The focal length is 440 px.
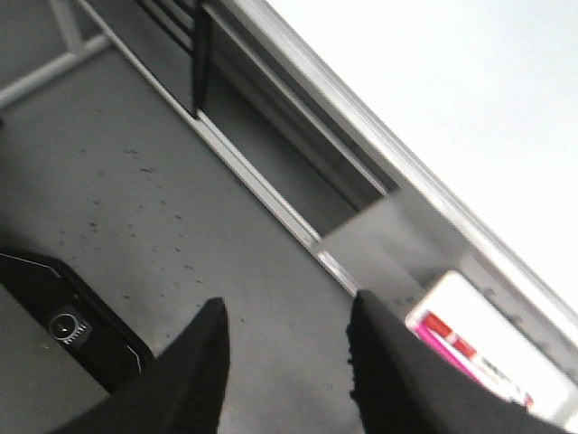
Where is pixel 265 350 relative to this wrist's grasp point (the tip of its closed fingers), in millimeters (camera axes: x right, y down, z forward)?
(-64, 308, 938)

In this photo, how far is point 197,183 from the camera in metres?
1.128

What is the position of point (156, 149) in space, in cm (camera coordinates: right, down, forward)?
(-34.7, -14.7, 113.1)

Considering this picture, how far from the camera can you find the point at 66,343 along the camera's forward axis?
2.674 feet

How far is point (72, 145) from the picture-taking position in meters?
1.094

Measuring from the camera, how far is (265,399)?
102.8 cm

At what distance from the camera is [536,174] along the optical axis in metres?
0.297

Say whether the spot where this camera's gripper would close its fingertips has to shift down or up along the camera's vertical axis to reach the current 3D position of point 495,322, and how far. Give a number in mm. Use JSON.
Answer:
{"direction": "down", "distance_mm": 90}

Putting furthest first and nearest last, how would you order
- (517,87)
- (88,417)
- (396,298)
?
(396,298) → (517,87) → (88,417)

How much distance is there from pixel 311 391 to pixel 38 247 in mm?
712

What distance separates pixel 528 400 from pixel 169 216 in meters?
0.854

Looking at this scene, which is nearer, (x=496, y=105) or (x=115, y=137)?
(x=496, y=105)

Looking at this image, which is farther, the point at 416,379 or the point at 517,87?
the point at 517,87

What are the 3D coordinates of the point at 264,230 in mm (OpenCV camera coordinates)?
(-73, 58, 1131)

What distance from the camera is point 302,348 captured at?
1.073 meters

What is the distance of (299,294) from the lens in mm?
1106

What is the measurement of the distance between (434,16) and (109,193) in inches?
37.77

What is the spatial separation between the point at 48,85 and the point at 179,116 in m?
0.326

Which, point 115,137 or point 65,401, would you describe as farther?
point 115,137

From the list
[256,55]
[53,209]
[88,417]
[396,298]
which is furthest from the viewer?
[53,209]

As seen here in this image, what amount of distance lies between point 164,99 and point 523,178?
1.033 meters

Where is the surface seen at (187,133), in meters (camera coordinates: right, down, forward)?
(-0.276, -0.194, 1.159)

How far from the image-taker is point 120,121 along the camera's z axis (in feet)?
3.716

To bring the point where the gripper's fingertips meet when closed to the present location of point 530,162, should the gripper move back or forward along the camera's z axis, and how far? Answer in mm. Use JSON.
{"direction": "forward", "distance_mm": 179}

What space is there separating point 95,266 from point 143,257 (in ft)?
0.346

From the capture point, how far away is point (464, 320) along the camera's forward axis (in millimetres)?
473

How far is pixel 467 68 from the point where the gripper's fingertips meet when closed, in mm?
241
